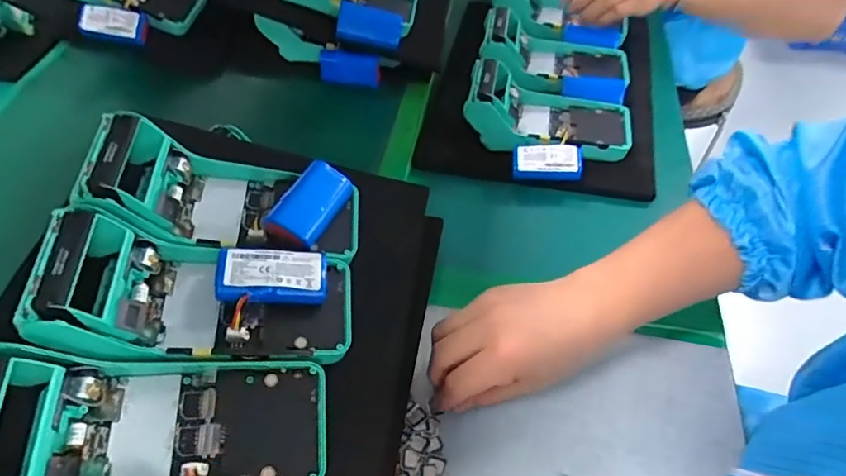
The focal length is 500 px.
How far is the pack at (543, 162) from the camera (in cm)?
50.5
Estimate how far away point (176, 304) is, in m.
0.281
